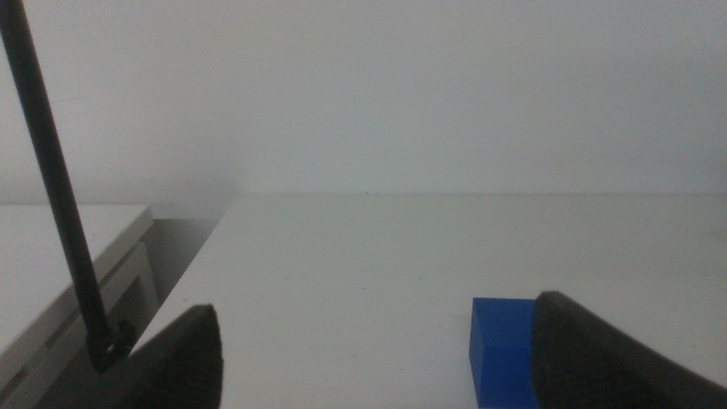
Query: Test item: indicate whether the thin black rod is located left or right of the gripper.
Result: Left, no doubt.
Query: Does the blue cube appear on the right-hand side relative to the gripper?
Result: yes
Query: With 100 mm more along my pointing direction, would I still be short of the thin black rod?
Result: yes
Query: How far forward until the jaws are level with the blue cube (mm)? No need to be exact.
Result: 182 mm.
